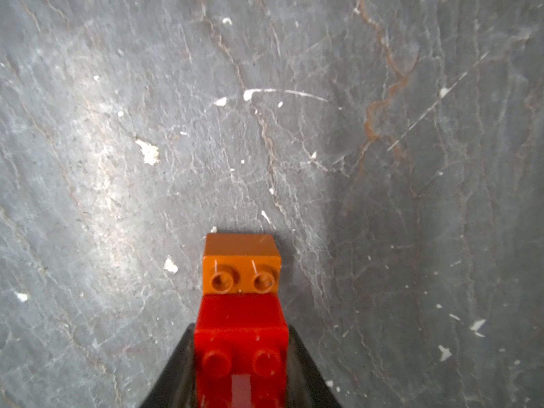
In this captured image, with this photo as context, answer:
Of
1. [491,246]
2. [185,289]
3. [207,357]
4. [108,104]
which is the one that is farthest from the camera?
[491,246]

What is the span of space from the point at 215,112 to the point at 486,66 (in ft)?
0.425

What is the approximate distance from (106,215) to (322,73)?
11.6 centimetres

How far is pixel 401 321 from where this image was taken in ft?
0.462

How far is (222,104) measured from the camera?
10.0 cm

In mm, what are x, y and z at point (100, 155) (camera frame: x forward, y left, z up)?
(93, 76, 20)

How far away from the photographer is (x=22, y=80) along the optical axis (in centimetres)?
8.3

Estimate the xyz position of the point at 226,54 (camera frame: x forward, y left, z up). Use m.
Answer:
(0.097, 0.020, 0.060)

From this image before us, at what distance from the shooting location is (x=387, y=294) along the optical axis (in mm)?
135

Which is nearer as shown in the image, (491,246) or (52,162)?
(52,162)

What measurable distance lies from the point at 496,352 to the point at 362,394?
8.6 centimetres

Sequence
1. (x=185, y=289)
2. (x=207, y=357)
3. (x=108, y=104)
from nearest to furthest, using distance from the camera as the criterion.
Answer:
1. (x=207, y=357)
2. (x=108, y=104)
3. (x=185, y=289)

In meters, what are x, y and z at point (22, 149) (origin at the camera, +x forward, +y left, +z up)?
(0.086, 0.108, 0.022)

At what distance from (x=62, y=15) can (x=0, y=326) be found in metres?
0.137

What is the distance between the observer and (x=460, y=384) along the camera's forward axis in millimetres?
158

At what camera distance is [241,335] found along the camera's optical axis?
7.5 cm

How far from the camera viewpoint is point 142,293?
10.8 centimetres

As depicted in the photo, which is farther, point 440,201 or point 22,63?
point 440,201

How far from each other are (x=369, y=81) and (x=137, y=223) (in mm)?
125

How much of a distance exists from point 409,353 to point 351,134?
12.5 centimetres

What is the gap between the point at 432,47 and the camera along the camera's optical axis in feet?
0.377

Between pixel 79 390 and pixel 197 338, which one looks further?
pixel 79 390

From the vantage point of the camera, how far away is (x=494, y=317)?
152 mm
